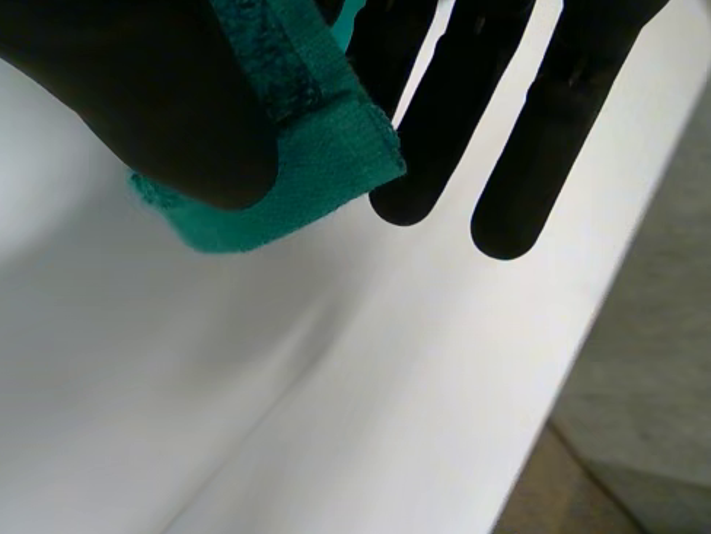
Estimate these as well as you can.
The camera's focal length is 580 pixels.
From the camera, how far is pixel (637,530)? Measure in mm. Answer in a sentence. Relative to the camera, pixel (637,530) sits at a depth of 1403 mm.
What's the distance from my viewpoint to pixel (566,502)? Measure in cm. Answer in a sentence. In this image, the depth of pixel (566,502) is roughly 128.8 cm.
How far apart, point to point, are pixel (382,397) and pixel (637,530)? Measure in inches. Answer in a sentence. The Euclidean distance from pixel (382,397) to pixel (637,530) measures 55.7 in.
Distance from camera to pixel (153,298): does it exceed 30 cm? No.
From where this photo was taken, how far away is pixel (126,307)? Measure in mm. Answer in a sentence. Along the camera's viewing axis, pixel (126,307) is 228 mm out.
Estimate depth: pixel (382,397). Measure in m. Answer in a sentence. The estimated depth of pixel (382,397) from the camera is 0.278 m.
